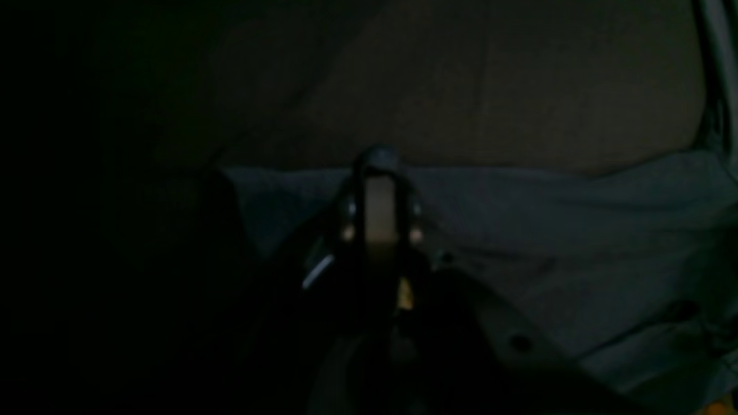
* **the surface at <258, 95>/the surface at <427, 10> closer to camera:** The surface at <258, 95>
* **3D dist the surface at <258, 95> to the surface at <612, 88>:** 287 mm
* **Euclidean distance the surface at <554, 123> to the surface at <427, 10>:** 127 mm
* **sensor-to-surface at <612, 88> distance:** 311 mm
